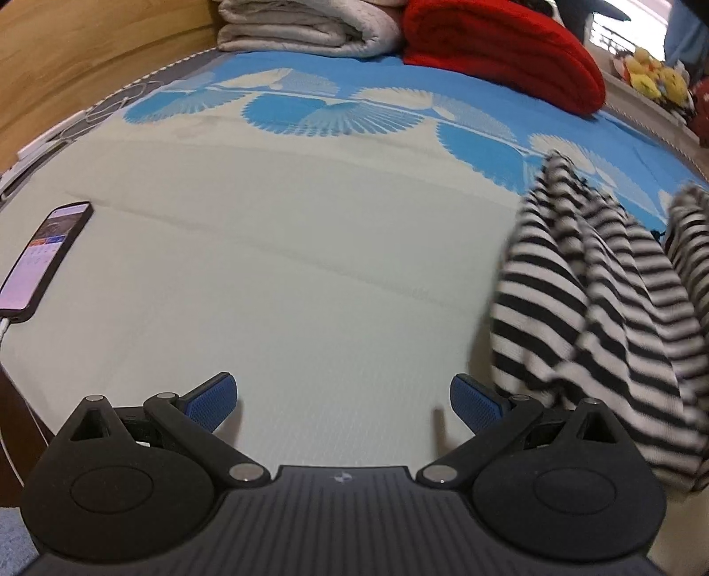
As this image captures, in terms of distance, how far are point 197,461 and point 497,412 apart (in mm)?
89

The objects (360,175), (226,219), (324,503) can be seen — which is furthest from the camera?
(360,175)

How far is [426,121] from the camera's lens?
0.429 m

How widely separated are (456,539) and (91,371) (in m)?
0.238

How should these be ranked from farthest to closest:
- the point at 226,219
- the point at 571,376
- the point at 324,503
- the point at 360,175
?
the point at 360,175 > the point at 226,219 > the point at 571,376 > the point at 324,503

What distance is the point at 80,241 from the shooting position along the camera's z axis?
0.255 metres

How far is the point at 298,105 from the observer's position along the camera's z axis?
0.443 meters

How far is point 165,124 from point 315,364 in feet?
1.536

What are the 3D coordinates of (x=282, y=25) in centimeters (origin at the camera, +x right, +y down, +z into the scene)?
(-17.5, -75.7, 67.8)

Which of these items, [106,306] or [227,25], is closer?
[106,306]

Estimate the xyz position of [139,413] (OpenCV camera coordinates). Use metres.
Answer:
(-0.063, 0.035, 0.082)

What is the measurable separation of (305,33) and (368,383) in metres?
0.909

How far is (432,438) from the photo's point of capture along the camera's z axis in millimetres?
164

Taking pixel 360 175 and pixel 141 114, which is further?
pixel 141 114

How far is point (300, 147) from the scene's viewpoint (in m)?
0.353

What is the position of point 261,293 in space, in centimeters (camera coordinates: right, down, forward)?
(-5.8, -0.2, 22.2)

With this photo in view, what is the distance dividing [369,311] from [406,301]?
27mm

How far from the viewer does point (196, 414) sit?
0.325ft

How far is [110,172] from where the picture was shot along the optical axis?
1.091 feet

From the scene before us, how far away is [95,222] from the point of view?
0.273 metres

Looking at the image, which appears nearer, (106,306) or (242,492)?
(242,492)

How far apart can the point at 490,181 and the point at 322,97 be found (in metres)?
0.316

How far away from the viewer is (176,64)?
69.0cm
